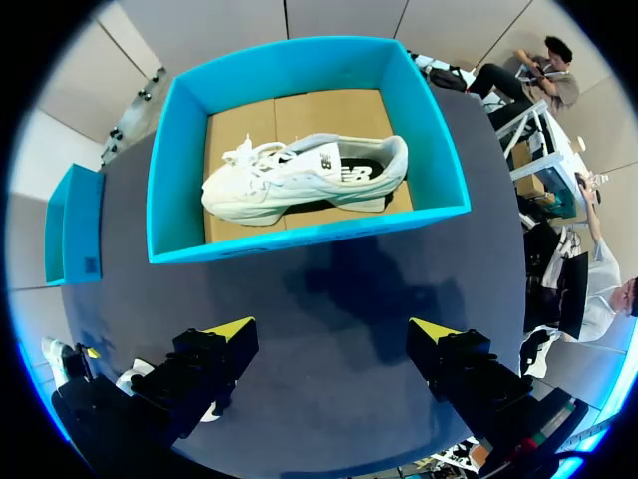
Prompt: I wonder if the white shoe at pixel 303,176 is further away from the camera than the surface at 380,101.
Options: Yes | No
Response: No

Prompt: Is the separation between the surface at 301,328 and the camera under 31 inches?
Options: No | Yes
Response: Yes

Prompt: Find the depth of the surface at 494,178.
Options: 5 inches | 14 inches | 9 inches
Response: 14 inches

Prompt: Estimate the extra distance from the camera to the surface at 341,105 compared with the surface at 440,155.
Options: 7 inches | 4 inches
Response: 4 inches

Prompt: Checking: how far is the surface at 321,204 from my camera right now?
Options: 13 inches | 25 inches
Response: 13 inches

Prompt: Please tell me the depth of the surface at 328,232 as seen from the camera.
Options: 13 inches | 7 inches
Response: 7 inches

Prompt: Could you work out the distance between the white shoe at pixel 303,176 and the surface at 380,101?
Options: 11 inches | 20 inches | 38 inches | 6 inches
Response: 11 inches

